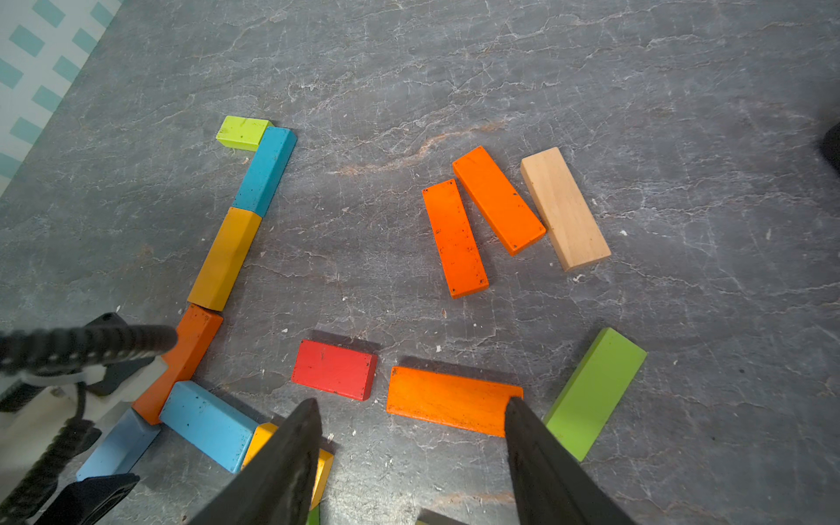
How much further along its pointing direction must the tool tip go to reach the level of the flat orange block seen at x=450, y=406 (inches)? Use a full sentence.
The forward offset of the flat orange block seen at x=450, y=406 from the gripper's fingertips along the gripper's pointing direction is 2.8 in.
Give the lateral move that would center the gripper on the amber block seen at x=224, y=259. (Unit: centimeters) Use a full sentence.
Compared with the fingertips, the amber block seen at x=224, y=259 sits off to the side by 17.8 cm to the left.
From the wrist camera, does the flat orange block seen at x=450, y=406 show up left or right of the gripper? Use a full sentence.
The flat orange block seen at x=450, y=406 is positioned to the gripper's right.
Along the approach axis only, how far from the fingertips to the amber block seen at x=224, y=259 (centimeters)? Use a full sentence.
The amber block seen at x=224, y=259 lies ahead of the gripper tips, along the gripper axis, by 18.0 cm.
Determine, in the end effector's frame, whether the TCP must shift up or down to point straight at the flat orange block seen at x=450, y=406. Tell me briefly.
Move the gripper down.
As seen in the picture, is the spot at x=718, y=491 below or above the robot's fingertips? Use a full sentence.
The spot at x=718, y=491 appears below the robot's fingertips in the picture.
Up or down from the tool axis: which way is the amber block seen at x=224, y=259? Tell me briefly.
You'd move down.
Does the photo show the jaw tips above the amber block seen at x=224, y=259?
No.
